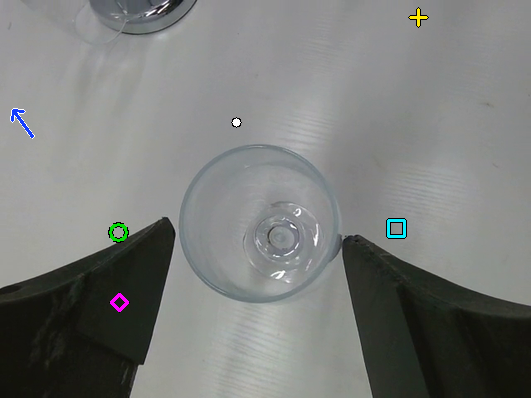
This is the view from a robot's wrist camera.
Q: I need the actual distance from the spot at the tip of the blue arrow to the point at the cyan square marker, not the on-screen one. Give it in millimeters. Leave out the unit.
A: 448
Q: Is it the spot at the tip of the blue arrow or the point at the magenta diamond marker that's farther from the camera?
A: spot at the tip of the blue arrow
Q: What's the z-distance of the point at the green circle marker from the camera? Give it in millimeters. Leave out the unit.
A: 338
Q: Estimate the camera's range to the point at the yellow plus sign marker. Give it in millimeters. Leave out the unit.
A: 338
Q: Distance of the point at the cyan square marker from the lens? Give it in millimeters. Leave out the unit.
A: 307
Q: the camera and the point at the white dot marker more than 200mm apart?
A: Yes.
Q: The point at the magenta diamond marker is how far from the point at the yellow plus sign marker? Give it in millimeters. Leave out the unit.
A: 387
